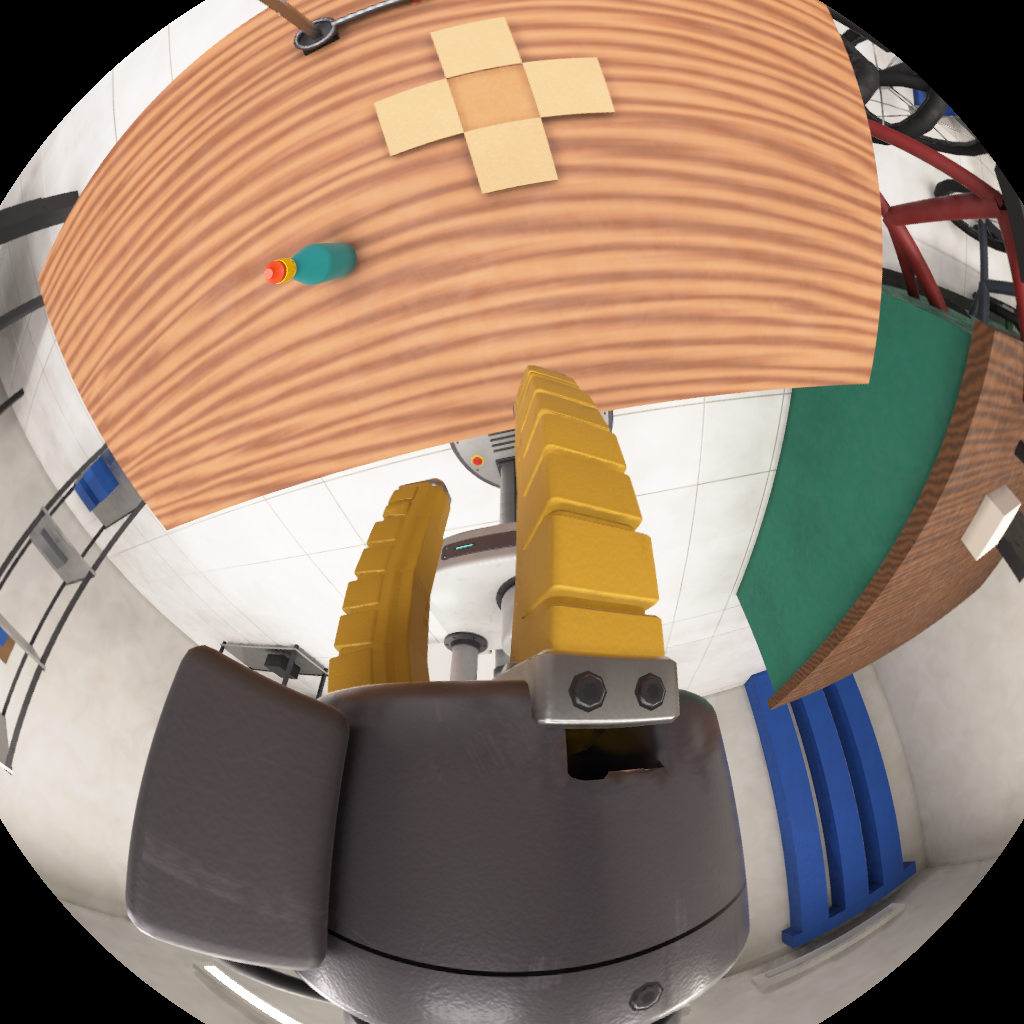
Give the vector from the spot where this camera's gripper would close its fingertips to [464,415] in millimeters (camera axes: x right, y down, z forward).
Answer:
(-77, -146, 429)

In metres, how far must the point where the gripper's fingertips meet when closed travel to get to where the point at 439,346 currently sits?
0.436

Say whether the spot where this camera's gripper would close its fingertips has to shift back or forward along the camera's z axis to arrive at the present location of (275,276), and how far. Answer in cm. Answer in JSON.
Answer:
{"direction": "forward", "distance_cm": 11.5}

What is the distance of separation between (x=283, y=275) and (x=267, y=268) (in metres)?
0.021

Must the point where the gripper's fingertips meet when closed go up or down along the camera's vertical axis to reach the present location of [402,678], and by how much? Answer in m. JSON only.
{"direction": "down", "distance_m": 0.053}

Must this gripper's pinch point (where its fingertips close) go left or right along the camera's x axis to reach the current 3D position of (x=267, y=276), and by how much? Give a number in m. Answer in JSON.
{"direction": "left", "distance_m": 0.247}

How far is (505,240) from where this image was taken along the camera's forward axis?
0.389 m

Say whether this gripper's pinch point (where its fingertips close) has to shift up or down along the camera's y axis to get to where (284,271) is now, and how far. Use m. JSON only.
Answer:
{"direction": "up", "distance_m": 0.236}

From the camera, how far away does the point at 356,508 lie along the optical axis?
1721mm

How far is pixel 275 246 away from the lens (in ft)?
1.165

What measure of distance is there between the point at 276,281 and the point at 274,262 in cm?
2.2

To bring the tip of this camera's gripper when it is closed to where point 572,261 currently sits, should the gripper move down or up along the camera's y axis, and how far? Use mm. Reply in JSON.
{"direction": "up", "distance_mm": 334}

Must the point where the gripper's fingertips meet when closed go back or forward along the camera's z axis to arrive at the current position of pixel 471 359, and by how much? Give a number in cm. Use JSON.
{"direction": "forward", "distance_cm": 36.7}

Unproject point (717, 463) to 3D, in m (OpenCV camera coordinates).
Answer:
(0.999, -0.236, 1.544)

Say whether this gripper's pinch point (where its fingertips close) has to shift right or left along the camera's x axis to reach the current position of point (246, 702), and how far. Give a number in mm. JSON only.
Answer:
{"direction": "left", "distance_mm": 27}

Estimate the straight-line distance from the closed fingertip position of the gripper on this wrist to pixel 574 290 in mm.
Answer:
431

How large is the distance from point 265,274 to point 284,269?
21 millimetres

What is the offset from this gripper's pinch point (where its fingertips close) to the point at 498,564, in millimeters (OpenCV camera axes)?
(-19, 90, 390)

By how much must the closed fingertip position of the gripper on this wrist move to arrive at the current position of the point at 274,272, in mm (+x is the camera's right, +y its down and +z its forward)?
(-240, -231, 110)

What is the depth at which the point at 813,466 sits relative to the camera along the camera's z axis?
1.221 m
